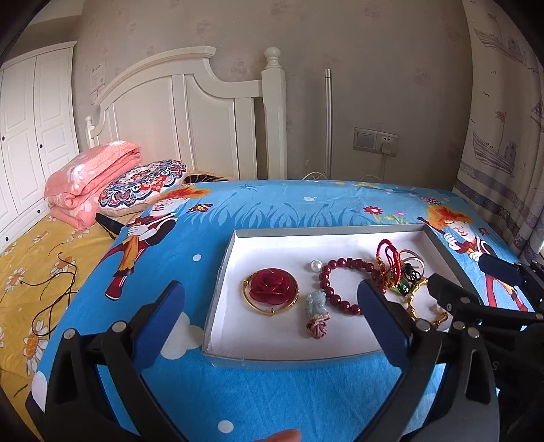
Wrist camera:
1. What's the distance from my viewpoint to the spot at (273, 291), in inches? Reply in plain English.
From the viewpoint of this photo, the spot at (273, 291) is 7.9 in away.
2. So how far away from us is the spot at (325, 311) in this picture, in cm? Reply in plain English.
From the viewpoint of this photo, the spot at (325, 311) is 18.6 cm away.
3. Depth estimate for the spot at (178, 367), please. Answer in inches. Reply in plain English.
The spot at (178, 367) appears at a camera distance of 5.8 in.
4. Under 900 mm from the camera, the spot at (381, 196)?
Yes
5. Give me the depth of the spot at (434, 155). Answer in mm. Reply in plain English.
The distance from the camera to the spot at (434, 155) is 619 mm.
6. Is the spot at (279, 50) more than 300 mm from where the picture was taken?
Yes
